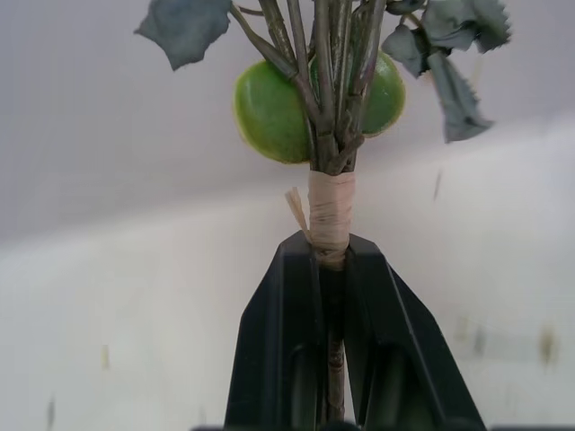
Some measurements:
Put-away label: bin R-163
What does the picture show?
A dark gripper holds a bunch of stems wrapped in beige tape, with grey-green leaves and round green pieces, against a pale, blurry background.
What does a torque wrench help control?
How tightly a bolt is turned
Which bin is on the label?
R-163
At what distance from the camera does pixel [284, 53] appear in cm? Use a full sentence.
The distance between the lens and pixel [284, 53] is 8.5 centimeters.
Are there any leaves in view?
Yes, grey-green ones.
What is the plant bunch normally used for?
Decoration
